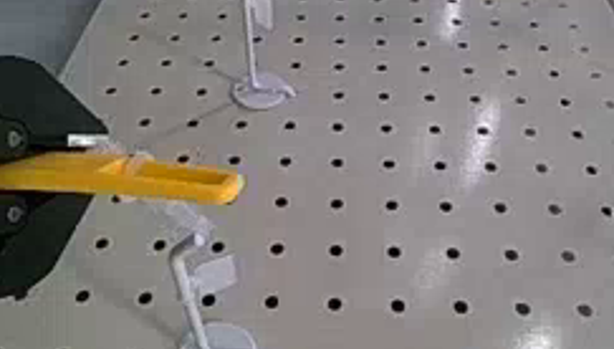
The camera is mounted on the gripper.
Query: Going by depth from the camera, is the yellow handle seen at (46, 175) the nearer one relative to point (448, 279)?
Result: Yes
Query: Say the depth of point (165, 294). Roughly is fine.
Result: Looks like 25 centimetres.
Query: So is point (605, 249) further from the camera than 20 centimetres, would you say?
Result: Yes
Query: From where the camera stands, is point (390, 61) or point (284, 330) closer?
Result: Point (284, 330), by the look of it.
